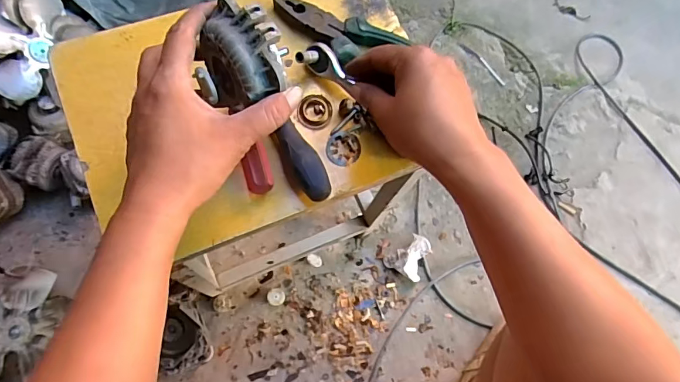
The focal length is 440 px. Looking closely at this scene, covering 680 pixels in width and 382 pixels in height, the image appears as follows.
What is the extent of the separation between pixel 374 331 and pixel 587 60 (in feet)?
2.60

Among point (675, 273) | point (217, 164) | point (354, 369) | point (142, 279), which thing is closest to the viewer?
point (142, 279)

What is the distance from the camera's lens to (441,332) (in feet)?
2.60

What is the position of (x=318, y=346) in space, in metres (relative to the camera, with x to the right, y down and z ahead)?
(-0.037, 0.266, 0.759)

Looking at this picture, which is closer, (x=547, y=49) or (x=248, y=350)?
(x=248, y=350)

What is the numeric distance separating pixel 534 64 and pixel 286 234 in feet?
2.22

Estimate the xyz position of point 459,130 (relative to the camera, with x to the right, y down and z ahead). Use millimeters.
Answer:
(83, -42, 307)

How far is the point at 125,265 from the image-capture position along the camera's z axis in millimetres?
255

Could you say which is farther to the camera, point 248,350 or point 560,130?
point 560,130

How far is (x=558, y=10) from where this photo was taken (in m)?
1.08

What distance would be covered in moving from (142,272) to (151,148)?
0.08 meters

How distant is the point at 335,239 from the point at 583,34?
31.72 inches

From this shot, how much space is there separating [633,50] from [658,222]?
44.3cm

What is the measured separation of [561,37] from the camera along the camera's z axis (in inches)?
41.48

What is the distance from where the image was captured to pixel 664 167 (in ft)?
2.98

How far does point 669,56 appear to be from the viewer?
41.82 inches

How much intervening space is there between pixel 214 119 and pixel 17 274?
1.914 feet

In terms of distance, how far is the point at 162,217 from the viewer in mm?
271

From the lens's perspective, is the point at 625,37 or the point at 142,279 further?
the point at 625,37

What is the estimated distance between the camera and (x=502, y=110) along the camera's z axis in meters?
0.94

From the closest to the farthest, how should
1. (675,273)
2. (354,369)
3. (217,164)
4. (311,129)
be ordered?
(217,164)
(311,129)
(354,369)
(675,273)

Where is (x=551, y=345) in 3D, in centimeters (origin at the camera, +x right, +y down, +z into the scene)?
(13.7, 10.1, 28.9)

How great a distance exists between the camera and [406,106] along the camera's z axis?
316mm
